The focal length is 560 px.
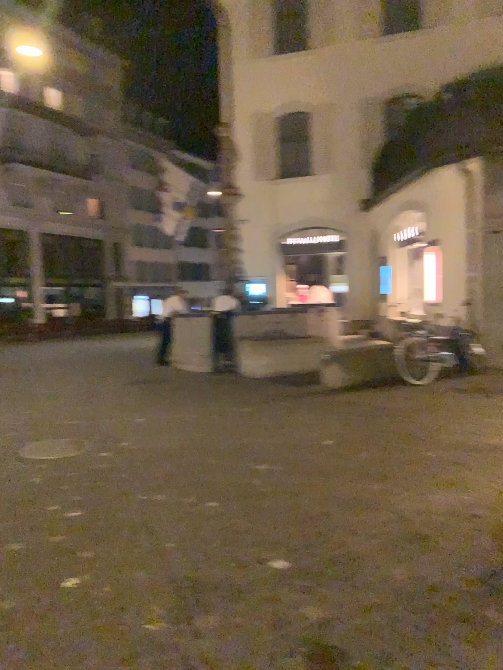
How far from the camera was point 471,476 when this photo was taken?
4.11 m

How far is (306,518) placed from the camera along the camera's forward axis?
3670 millimetres

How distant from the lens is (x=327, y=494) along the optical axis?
4.02 m

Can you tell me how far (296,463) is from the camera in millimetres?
4695

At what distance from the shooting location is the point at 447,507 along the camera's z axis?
3.66m

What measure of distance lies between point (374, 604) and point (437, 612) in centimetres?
29

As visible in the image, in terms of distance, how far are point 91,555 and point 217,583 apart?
0.87 metres

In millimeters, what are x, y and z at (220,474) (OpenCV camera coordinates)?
(-252, 1215, 4629)

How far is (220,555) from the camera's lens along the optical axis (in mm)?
3273

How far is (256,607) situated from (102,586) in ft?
2.84

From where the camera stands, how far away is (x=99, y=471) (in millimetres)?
4883

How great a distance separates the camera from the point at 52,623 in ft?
8.77

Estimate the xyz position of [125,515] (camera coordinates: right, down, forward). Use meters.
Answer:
(-0.88, 1.32, 3.92)

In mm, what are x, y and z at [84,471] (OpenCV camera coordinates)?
(-1466, 1264, 4902)

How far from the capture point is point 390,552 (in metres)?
3.16
